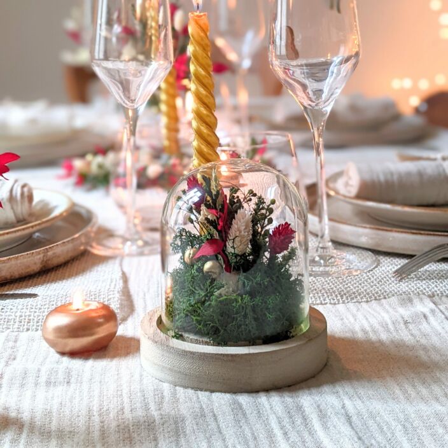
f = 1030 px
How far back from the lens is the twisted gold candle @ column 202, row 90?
70.9 centimetres
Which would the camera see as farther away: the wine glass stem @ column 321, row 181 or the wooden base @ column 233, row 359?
The wine glass stem
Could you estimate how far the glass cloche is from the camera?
65.9 centimetres
